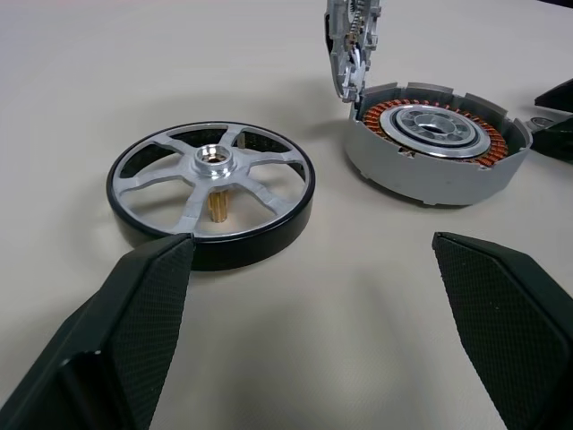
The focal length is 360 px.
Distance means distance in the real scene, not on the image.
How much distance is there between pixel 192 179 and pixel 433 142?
123mm

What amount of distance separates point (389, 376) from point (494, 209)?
12.1 centimetres

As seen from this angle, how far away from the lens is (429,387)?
0.110 meters

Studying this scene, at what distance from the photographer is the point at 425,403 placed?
0.107 metres

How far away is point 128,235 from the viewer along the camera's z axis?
13.2 centimetres

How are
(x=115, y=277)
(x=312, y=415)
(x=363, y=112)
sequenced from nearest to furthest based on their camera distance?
(x=115, y=277) → (x=312, y=415) → (x=363, y=112)

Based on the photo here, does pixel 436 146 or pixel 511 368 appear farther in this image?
pixel 436 146

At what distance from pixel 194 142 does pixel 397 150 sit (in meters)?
0.098

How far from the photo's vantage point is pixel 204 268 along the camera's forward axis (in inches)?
5.20

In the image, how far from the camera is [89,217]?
0.161m

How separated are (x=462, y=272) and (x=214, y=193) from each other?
10.4cm

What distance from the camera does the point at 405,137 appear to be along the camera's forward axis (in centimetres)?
18.5

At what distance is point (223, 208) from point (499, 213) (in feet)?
0.470

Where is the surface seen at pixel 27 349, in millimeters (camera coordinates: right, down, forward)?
(-83, 42, 113)

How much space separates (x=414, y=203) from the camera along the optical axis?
186 mm

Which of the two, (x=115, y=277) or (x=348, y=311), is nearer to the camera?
(x=115, y=277)

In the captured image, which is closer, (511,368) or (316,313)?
(511,368)

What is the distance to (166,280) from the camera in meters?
0.079

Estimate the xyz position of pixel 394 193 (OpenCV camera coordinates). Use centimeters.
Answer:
(6.0, -1.4, 19.1)

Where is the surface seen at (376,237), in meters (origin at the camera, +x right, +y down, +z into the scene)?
(0.042, 0.008, 0.163)

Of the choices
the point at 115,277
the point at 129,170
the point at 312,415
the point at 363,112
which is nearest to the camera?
the point at 115,277

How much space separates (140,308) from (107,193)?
88 mm

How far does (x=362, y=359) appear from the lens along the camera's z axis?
4.65 inches
